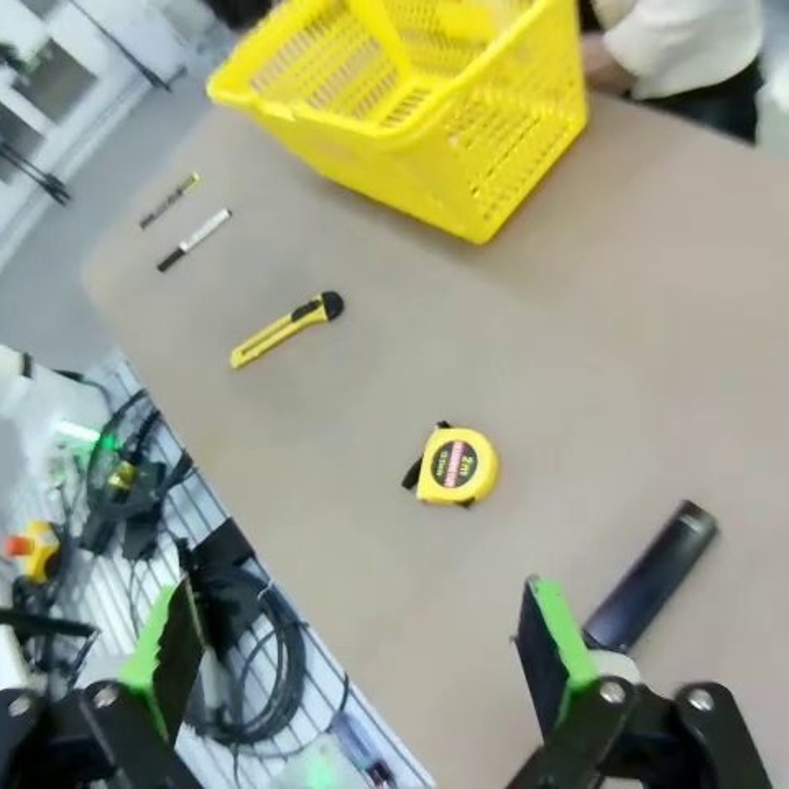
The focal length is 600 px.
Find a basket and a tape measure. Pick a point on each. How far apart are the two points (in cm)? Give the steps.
Basket: at (436, 107), depth ~ 37.5 cm
Tape measure: at (457, 467), depth ~ 45.1 cm
Difference in the image plane ~ 25.5 cm
Depth difference = 45.1 - 37.5 = 7.6 cm
Straight-line distance = sqrt(difference in the image plane**2 + depth difference**2) = sqrt(25.5**2 + 7.6**2) = 26.6 cm
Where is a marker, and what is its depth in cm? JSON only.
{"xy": [224, 214], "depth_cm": 79.9}
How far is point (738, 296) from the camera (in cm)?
39.9
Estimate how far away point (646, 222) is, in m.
0.465
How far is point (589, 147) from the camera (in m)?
0.526
